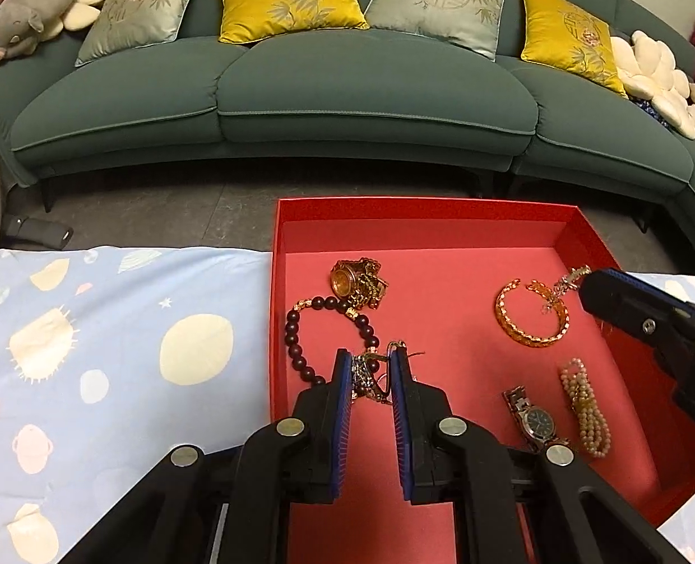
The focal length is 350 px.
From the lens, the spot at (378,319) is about twenty-two centimetres away.
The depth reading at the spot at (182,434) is sixteen centimetres.
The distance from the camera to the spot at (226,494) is seven centimetres.
